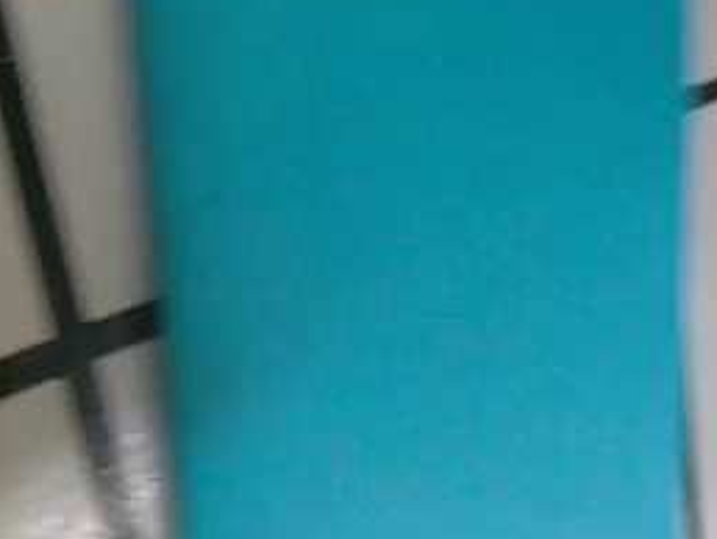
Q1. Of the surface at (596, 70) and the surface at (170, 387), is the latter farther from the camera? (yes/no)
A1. no

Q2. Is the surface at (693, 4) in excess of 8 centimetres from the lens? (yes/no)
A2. yes

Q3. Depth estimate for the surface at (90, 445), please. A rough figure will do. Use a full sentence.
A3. The depth of the surface at (90, 445) is 11 centimetres.

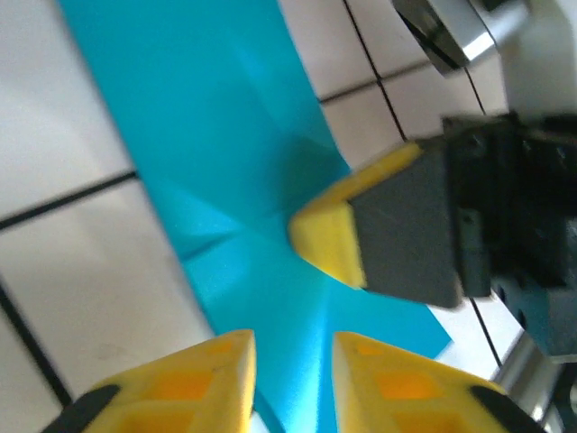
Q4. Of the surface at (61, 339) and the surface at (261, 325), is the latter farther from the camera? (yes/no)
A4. yes

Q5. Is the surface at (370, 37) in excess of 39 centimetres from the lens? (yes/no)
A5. no

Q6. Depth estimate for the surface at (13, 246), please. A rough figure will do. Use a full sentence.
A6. The depth of the surface at (13, 246) is 11 centimetres.

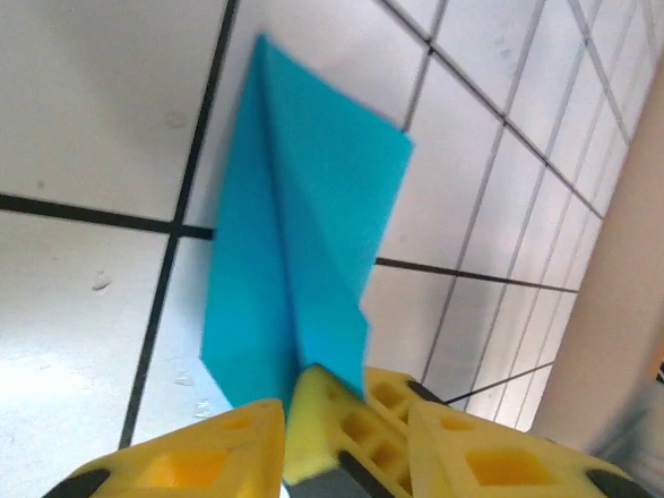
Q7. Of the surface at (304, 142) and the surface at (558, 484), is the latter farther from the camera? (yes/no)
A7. no

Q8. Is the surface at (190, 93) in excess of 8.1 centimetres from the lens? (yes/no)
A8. yes

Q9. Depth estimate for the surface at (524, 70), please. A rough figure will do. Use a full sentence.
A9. The depth of the surface at (524, 70) is 28 centimetres.

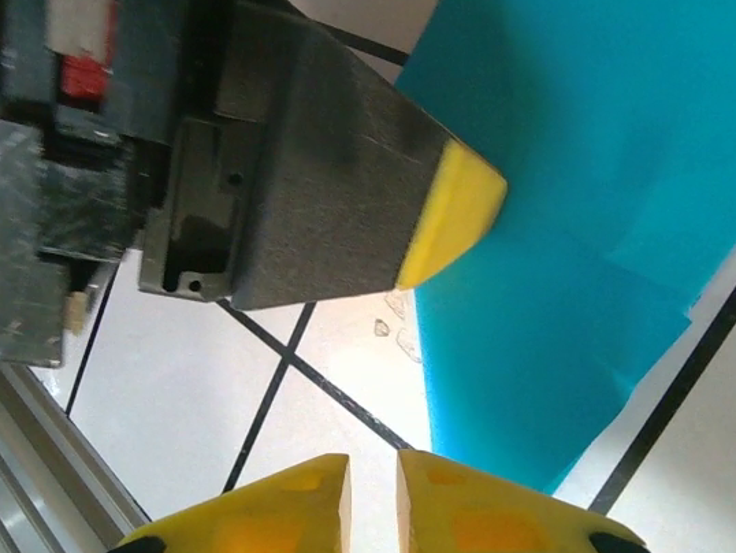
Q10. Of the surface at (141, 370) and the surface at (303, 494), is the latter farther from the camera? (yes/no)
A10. no

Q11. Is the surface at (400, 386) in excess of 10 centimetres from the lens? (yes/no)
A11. yes

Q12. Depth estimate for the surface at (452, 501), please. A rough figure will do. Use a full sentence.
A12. The depth of the surface at (452, 501) is 7 centimetres.

